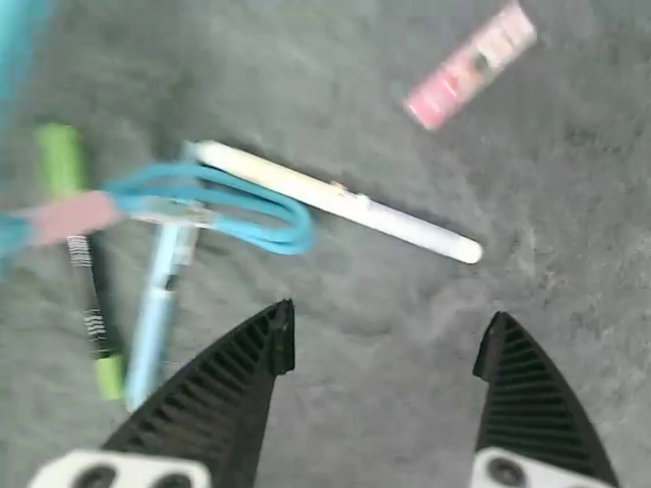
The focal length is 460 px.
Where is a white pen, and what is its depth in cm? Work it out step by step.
Position in the image: (336, 199)
Opposite edges: (186, 143), (483, 253)
Size in pixels = √((483 − 186)² + (253 − 143)²) = 317 px
Physical size ≈ 15.4 cm
Distance = focal length × physical size ÷ size in pixels = 460 × 15.4 ÷ 317 = 22.3 cm
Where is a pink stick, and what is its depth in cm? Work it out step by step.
Position in the image: (470, 63)
Opposite edges: (456, 49), (488, 85)
Size in pixels = √((488 − 456)² + (85 − 49)²) = 48 px
Physical size ≈ 2.2 cm
Distance = focal length × physical size ÷ size in pixels = 460 × 2.2 ÷ 48 = 21.1 cm
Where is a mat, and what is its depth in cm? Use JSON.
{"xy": [570, 183], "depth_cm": 22.6}
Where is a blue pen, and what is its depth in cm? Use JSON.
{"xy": [154, 306], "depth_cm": 23.1}
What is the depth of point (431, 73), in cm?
21.2
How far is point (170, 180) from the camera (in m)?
0.217
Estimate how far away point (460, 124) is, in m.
0.218
